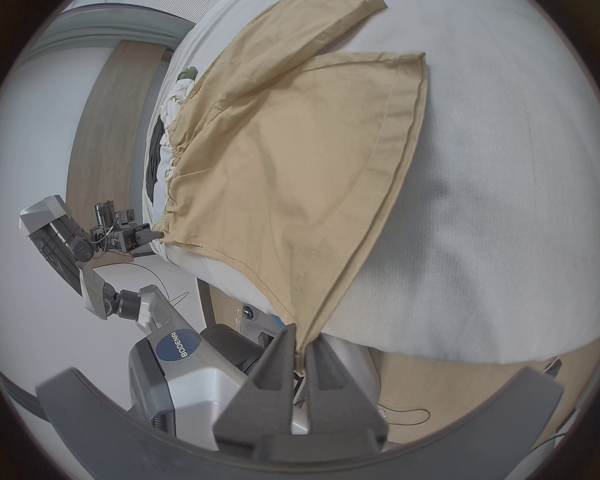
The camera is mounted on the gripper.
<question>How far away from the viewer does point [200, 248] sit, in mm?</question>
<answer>256 mm</answer>
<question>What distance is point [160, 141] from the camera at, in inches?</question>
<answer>15.0 in</answer>
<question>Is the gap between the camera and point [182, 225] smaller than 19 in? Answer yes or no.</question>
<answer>Yes</answer>
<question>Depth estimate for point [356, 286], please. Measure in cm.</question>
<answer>14.0 cm</answer>
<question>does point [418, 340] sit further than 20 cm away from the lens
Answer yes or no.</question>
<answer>No</answer>
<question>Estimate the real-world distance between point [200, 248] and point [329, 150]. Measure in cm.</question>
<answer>25.1 cm</answer>
